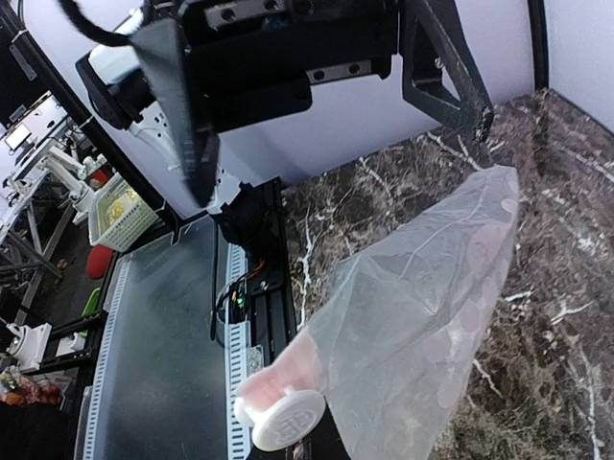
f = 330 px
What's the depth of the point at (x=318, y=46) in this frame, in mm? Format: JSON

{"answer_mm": 146}

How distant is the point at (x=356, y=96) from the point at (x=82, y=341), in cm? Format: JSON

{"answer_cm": 88}

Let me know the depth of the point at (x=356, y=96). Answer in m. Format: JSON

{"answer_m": 0.64}

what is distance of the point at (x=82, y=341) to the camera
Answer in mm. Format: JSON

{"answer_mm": 682}

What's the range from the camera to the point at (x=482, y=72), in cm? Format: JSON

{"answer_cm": 61}

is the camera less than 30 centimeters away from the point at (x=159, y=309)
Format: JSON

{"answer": false}

